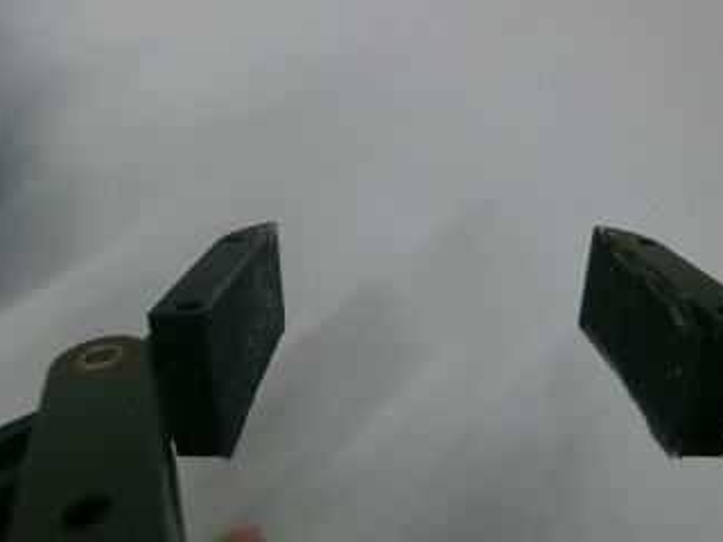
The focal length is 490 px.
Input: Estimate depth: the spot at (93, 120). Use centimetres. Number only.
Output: 16.0
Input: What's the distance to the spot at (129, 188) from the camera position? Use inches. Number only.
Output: 6.0
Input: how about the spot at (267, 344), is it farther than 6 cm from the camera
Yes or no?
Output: Yes.
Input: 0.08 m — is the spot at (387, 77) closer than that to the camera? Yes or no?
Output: No.
